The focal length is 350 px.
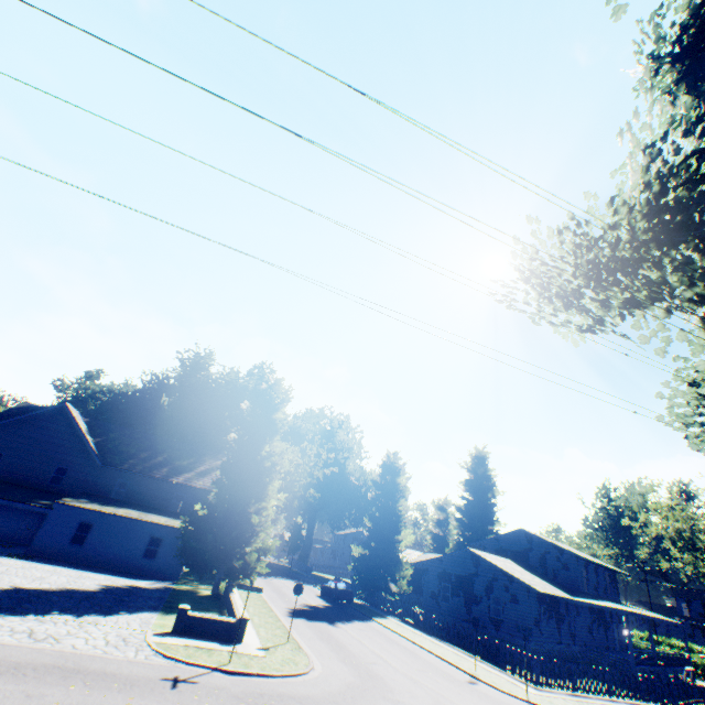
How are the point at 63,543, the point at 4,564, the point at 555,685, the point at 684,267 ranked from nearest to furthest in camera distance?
the point at 684,267, the point at 555,685, the point at 4,564, the point at 63,543

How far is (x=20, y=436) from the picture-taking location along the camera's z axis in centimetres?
3080

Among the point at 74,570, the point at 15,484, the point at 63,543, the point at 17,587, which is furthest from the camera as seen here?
the point at 15,484

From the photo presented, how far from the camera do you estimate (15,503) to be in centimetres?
2516

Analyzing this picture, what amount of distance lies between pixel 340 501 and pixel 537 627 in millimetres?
49618

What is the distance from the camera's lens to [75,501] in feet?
88.6

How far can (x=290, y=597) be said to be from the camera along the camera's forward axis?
99.5ft

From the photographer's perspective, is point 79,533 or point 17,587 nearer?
point 17,587

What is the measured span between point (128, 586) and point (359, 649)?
14.2 metres

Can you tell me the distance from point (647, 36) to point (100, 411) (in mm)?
57466

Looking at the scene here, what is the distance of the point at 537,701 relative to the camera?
15.5 metres

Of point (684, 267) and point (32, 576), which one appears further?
point (32, 576)

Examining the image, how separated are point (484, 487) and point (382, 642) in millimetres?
46089

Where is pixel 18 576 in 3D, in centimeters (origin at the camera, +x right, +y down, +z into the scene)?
(-1701, 1141, 1794)

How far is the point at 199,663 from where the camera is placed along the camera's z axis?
38.0 ft

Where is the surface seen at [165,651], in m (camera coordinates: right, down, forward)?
(-6.34, 10.15, 11.96)

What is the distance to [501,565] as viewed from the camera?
30.4 meters

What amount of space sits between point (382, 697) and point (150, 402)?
159 feet

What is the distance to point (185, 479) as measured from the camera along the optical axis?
33.9 m

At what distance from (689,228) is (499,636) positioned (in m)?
32.6

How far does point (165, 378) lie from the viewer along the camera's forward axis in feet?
183

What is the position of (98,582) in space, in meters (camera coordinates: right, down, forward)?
(-14.82, 13.41, 20.58)
